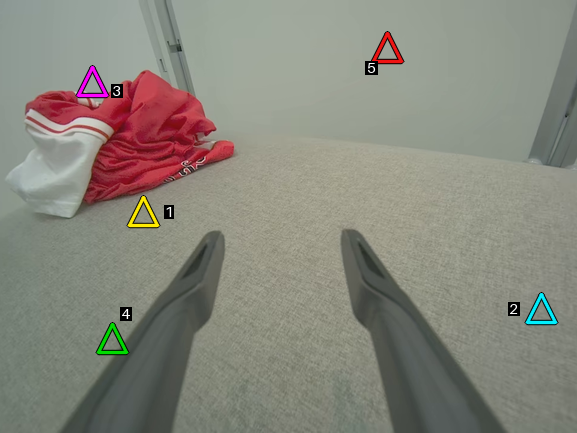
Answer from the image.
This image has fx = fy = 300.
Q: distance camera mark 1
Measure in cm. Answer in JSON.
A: {"value_cm": 29.6}
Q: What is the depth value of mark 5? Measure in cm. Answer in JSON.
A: {"value_cm": 62.9}
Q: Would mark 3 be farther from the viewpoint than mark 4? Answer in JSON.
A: {"value": true}
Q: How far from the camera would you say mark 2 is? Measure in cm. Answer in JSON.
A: {"value_cm": 16.0}
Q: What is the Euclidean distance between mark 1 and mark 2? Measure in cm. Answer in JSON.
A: {"value_cm": 32.0}
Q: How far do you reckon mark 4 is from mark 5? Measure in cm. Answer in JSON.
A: {"value_cm": 70.3}
